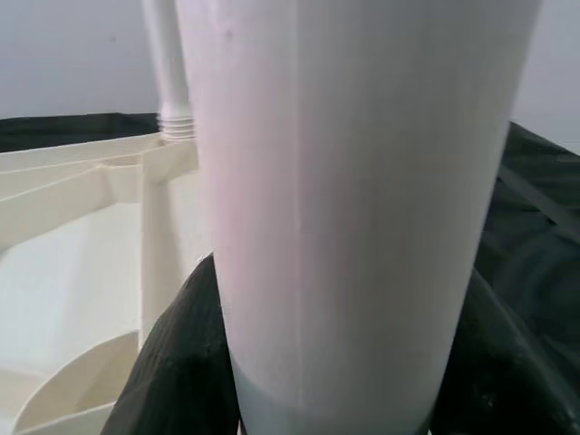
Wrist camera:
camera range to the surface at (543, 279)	25.0 cm.
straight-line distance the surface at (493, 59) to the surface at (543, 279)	26.0 cm.
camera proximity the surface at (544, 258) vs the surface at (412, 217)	The surface at (412, 217).
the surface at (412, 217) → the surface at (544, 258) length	27.7 cm.
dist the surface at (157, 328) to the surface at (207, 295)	1.0 cm.
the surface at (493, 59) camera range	4.6 cm.
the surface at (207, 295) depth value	6.6 cm.
